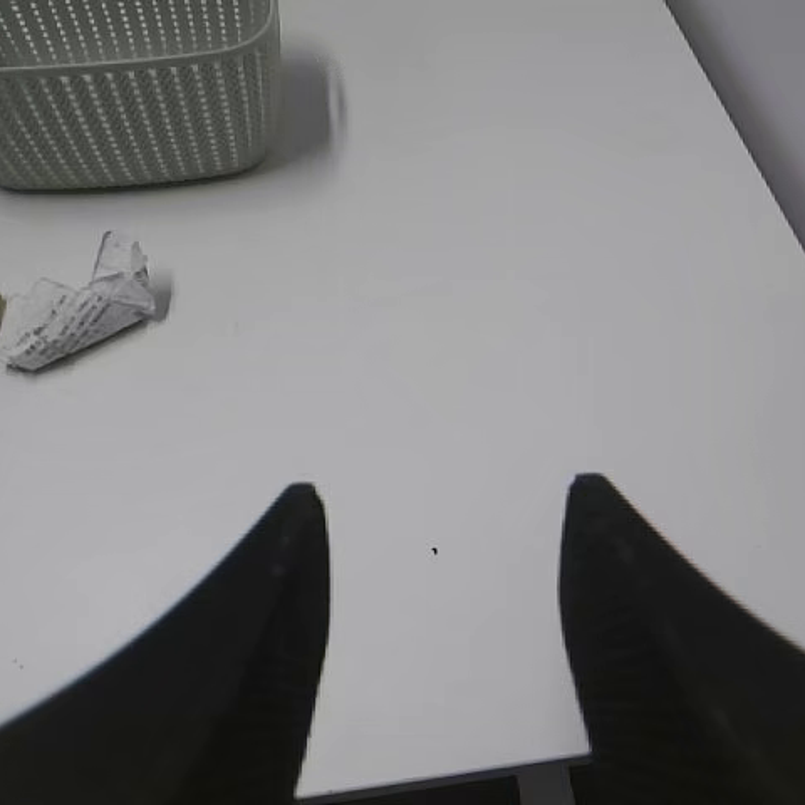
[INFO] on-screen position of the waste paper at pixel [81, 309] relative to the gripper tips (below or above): Above
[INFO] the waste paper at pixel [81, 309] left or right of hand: Left
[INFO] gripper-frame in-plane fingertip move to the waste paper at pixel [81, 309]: Left 177 millimetres and down 69 millimetres
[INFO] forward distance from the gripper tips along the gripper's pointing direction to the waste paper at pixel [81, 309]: 294 millimetres
